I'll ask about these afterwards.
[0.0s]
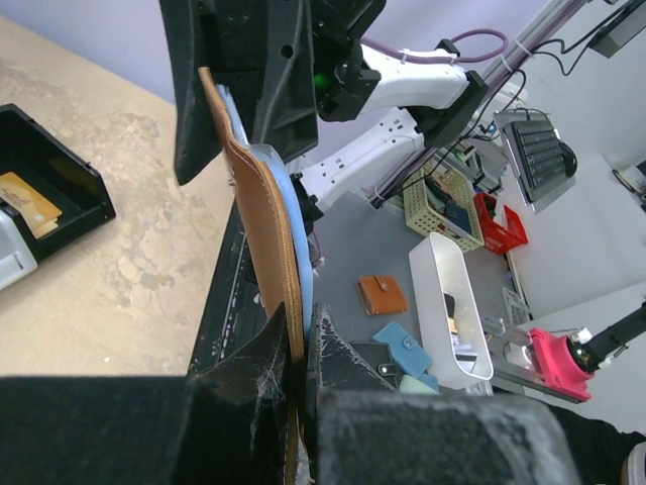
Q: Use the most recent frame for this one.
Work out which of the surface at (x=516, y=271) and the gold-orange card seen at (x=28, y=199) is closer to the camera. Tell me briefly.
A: Looks like the gold-orange card seen at (x=28, y=199).
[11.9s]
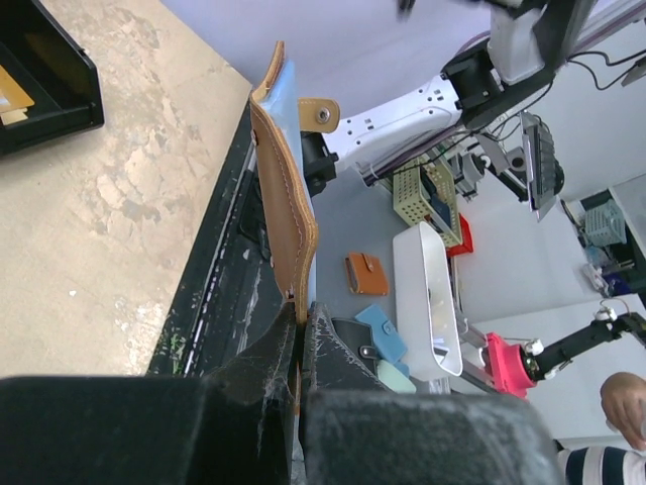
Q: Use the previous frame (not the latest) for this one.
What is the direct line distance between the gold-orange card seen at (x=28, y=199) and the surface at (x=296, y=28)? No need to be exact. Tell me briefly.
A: Around 481 millimeters.
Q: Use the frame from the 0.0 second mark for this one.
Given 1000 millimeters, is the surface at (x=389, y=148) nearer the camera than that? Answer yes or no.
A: Yes
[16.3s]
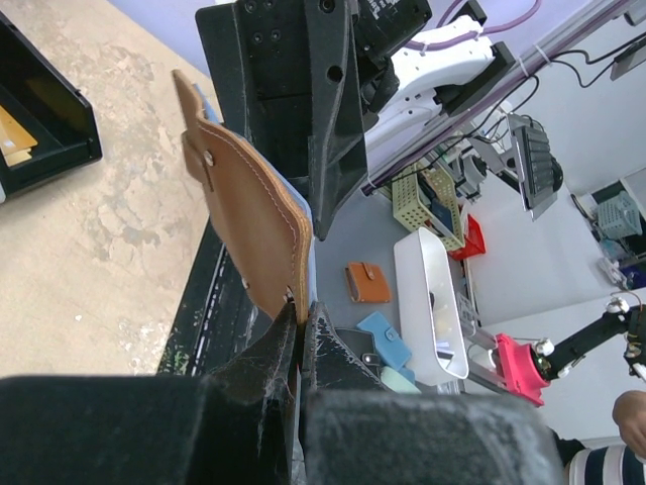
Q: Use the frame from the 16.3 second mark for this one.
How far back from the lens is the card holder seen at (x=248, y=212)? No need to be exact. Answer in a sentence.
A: It's about 153 millimeters away.
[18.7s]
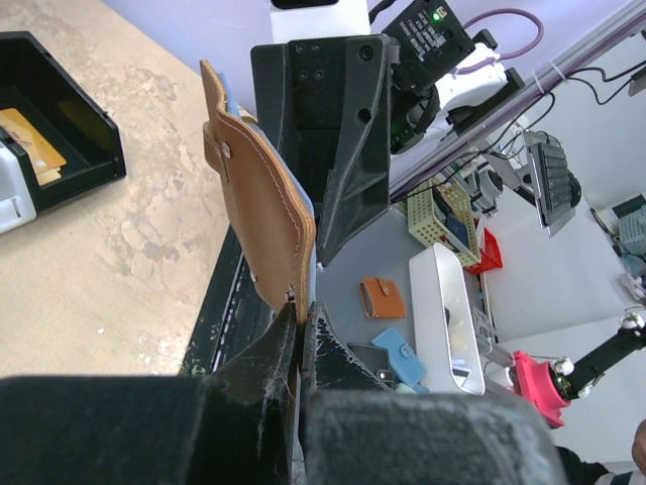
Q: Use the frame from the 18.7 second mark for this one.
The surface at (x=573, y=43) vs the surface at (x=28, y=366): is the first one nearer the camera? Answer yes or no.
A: No
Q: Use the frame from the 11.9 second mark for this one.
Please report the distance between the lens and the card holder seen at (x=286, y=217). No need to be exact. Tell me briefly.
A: Somewhere near 132 millimeters.
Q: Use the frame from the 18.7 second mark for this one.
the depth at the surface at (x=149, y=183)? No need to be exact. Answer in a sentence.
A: The camera is 554 millimeters from the surface at (x=149, y=183).
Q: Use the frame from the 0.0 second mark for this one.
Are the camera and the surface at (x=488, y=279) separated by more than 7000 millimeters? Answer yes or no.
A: No
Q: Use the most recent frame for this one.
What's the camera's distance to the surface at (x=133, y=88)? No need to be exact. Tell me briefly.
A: Somewhere near 619 millimeters.
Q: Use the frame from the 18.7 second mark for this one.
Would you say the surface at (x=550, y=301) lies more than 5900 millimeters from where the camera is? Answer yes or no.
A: No
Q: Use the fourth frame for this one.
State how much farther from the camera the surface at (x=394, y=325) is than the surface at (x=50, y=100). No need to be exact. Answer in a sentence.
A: The surface at (x=394, y=325) sits 295 millimeters further back.
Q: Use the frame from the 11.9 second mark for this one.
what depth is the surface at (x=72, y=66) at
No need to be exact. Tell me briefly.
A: Approximately 413 millimeters.
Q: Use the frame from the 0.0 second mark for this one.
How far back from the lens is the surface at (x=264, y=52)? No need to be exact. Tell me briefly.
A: 251 millimeters.
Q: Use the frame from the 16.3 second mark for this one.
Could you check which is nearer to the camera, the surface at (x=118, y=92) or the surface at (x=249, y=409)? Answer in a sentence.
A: The surface at (x=249, y=409) is in front.
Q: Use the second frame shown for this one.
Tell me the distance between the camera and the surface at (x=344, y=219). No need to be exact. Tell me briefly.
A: Roughly 798 millimeters from the viewpoint.
